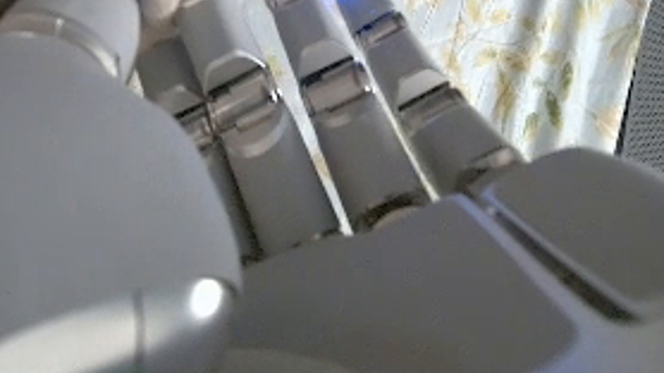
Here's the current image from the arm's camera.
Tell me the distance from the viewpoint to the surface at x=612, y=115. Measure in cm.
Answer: I'd estimate 68.1 centimetres.
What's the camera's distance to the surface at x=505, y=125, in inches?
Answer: Estimated at 24.3 inches.
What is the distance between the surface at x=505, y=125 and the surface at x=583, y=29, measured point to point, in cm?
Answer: Approximately 15.0 centimetres.
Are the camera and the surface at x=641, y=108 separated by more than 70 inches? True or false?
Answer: false
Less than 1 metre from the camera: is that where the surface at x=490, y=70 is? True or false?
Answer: true
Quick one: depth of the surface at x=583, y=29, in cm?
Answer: Roughly 65.1 centimetres from the viewpoint.
